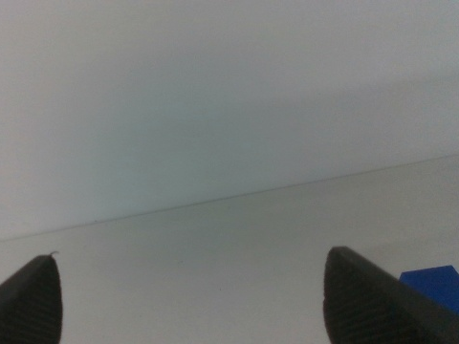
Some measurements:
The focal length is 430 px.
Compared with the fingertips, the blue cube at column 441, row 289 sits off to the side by 24.4 cm to the right.
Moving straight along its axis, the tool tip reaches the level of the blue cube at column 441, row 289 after 24.2 cm.
